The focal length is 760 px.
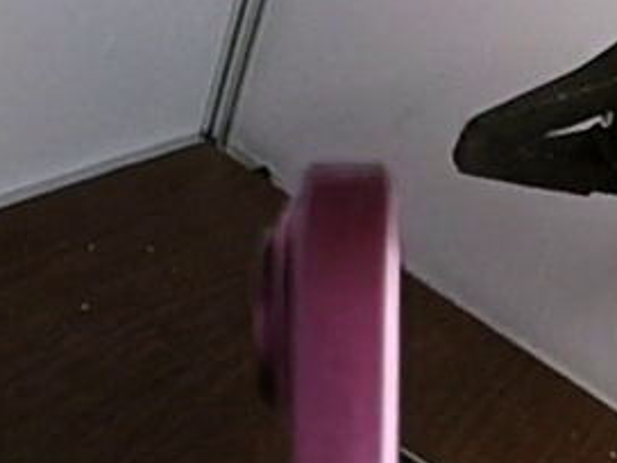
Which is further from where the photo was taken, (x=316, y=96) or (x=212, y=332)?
(x=316, y=96)

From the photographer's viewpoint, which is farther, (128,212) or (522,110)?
(128,212)

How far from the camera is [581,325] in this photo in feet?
2.599

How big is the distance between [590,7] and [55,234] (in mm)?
567

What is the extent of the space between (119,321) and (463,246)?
406 millimetres

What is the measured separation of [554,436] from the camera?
0.672m

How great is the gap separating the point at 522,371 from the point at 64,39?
0.568 m

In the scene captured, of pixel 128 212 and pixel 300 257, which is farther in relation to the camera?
pixel 128 212

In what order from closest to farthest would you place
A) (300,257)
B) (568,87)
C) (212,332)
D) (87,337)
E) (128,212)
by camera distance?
(300,257) → (568,87) → (87,337) → (212,332) → (128,212)

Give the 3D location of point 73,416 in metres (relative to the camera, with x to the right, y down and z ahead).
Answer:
(-0.176, 0.137, 0.541)

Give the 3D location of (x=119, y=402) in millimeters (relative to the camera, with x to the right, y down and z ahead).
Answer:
(-146, 131, 566)

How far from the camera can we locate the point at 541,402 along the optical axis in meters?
0.707

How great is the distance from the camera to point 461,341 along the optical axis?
757 mm

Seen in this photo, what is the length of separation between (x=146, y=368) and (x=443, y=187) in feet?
1.335

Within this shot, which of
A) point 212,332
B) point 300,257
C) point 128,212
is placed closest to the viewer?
point 300,257

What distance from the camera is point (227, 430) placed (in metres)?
0.575

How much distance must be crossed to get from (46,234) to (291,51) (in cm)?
38.7

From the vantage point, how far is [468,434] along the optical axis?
64.5 cm

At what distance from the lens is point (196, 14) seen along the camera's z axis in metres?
0.863

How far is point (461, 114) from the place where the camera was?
810 mm

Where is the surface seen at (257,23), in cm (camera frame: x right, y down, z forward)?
(-6.5, -25.9, 92.9)

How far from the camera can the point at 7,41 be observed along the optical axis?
66.3 centimetres

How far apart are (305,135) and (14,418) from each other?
1.761 ft
